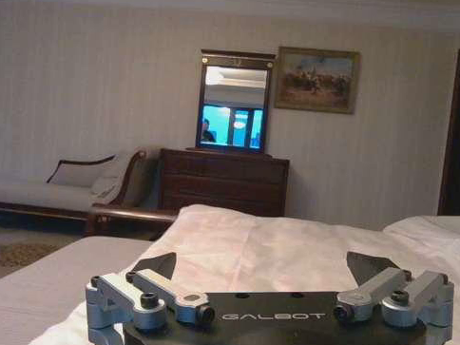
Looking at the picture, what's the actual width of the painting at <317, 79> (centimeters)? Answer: About 76.7cm.
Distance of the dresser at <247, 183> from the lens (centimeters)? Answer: About 323.5cm.
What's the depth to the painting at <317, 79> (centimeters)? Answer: About 360.9cm.
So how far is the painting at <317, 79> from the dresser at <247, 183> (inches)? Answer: About 49.8in.
